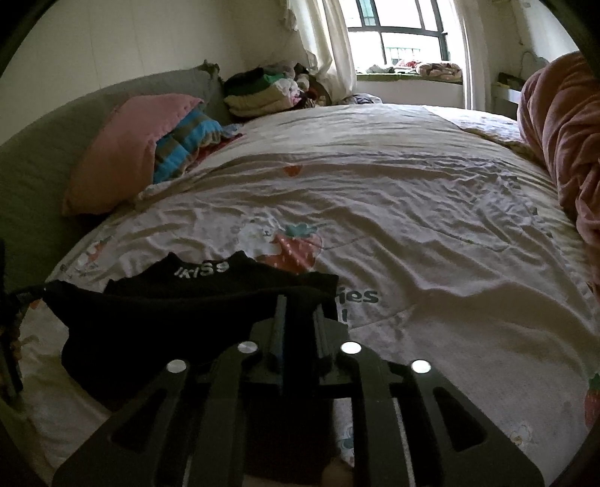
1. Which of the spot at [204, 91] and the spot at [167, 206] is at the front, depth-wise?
The spot at [167, 206] is nearer the lens.
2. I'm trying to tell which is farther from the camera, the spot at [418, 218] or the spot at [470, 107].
The farther one is the spot at [470, 107].
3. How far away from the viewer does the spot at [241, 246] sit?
It's about 35.5 cm away.
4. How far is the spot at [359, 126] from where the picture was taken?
Looks like 81.2 cm.
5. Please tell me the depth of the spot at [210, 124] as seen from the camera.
Estimated at 83.1 cm.
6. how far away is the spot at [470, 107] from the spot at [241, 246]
The distance is about 277.7 cm.
